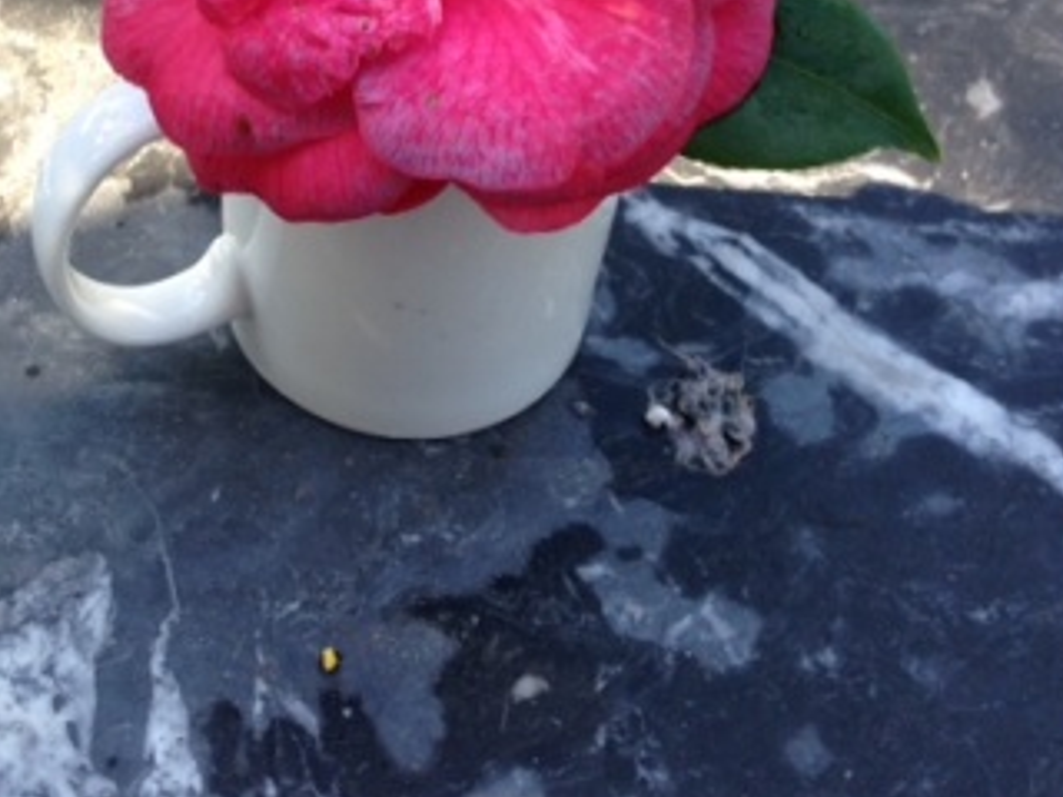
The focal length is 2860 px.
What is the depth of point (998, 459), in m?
0.518
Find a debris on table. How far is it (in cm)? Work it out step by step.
Location: (702, 416)
Edges: (676, 353), (735, 463)
Size in the image = √((735 - 676)² + (463 - 353)²) = 125 px
Physical size ≈ 2.3 cm
Depth = focal length × physical size / size in the image = 2860 × 2.3 / 125 = 52.6 cm
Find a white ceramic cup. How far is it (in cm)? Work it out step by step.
Location: (337, 290)
Edges: (31, 224), (576, 343)
Size in the image = √((576 - 31)² + (343 - 224)²) = 558 px
Physical size ≈ 9.5 cm
Depth = focal length × physical size / size in the image = 2860 × 9.5 / 558 = 48.7 cm
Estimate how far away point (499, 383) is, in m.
0.504
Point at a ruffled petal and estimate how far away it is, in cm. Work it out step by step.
Location: (536, 74)
Edges: (367, 137), (692, 14)
Size in the image = √((692 - 367)² + (137 - 14)²) = 347 px
Physical size ≈ 5.0 cm
Depth = focal length × physical size / size in the image = 2860 × 5.0 / 347 = 41.2 cm
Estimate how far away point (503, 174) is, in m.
0.410
